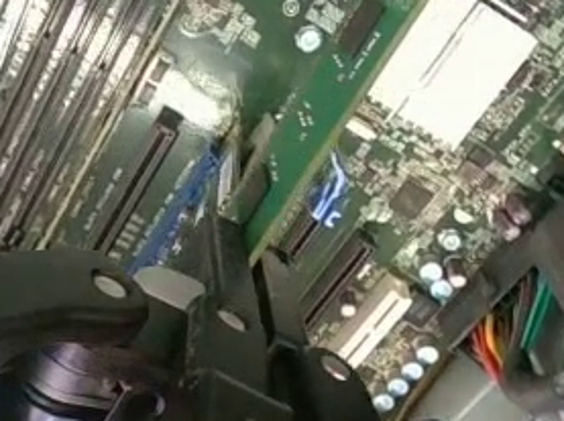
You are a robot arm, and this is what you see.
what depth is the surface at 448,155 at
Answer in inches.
11.3 inches

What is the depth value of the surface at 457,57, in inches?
10.3 inches

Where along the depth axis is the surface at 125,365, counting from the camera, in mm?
117 millimeters

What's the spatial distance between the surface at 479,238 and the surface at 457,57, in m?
0.071 meters

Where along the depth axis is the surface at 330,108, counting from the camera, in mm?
165 millimeters

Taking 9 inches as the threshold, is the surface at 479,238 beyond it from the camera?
Yes

